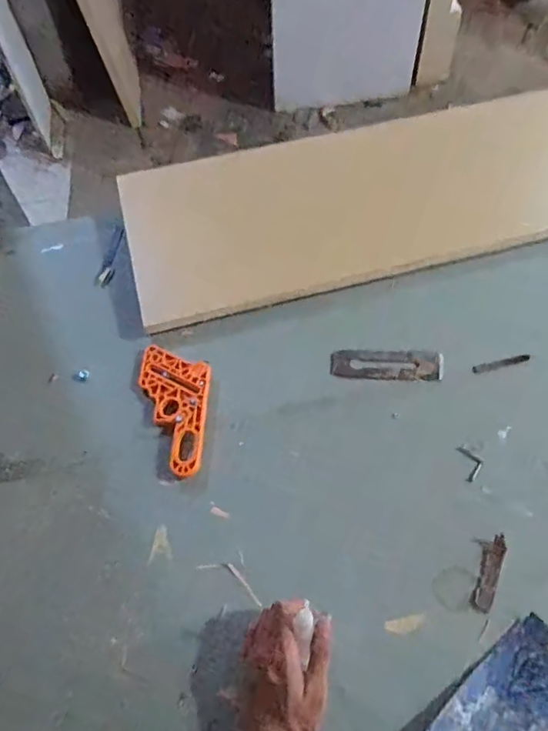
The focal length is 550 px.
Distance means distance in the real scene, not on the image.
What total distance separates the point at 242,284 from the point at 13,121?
198.3 centimetres

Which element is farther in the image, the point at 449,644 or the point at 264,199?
the point at 264,199

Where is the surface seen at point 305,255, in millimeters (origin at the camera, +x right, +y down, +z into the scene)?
(65, -224, 1112)

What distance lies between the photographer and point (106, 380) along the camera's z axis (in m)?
0.742

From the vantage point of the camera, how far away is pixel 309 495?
2.139ft

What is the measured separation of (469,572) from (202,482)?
31.7 cm

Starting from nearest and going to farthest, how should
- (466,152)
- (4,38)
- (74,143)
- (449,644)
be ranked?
(449,644), (466,152), (4,38), (74,143)

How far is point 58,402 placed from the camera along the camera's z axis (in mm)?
729

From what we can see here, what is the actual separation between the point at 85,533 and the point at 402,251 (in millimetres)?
781

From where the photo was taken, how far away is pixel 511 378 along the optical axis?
0.711m

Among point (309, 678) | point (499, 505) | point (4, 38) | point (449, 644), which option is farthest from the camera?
point (4, 38)

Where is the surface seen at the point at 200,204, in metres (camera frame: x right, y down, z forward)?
(-0.140, -0.306, 1.040)

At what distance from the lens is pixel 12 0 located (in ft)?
6.711

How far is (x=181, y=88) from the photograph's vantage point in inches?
101.44

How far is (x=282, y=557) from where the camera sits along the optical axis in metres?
0.614

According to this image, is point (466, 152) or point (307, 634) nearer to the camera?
point (307, 634)

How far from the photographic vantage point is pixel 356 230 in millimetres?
1090

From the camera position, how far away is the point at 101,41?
2126 millimetres

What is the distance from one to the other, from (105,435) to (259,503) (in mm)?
218

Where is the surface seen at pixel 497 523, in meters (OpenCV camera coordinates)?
(0.253, 0.179, 0.619)

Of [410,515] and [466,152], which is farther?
[466,152]

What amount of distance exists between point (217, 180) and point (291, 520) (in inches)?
26.22

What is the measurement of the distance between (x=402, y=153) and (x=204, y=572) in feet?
2.656
